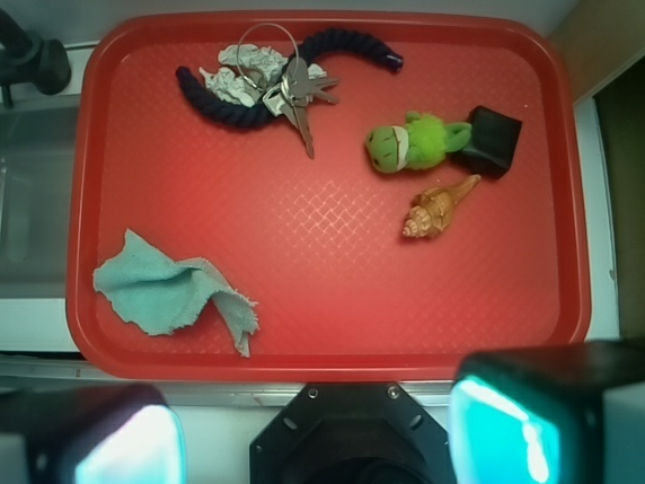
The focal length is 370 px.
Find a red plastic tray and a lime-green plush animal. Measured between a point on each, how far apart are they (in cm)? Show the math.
Red plastic tray: pixel (316, 337), depth ≈ 29.1 cm
Lime-green plush animal: pixel (412, 142), depth ≈ 27.3 cm
Difference across the image ≈ 16.3 cm
Depth difference = 29.1 - 27.3 = 1.8 cm
Distance = sqrt(difference across the image^2 + depth difference^2) = sqrt(16.3^2 + 1.8^2) = 16.4 cm
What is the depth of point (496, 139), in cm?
28.4
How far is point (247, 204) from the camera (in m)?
0.30
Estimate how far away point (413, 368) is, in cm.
27.9
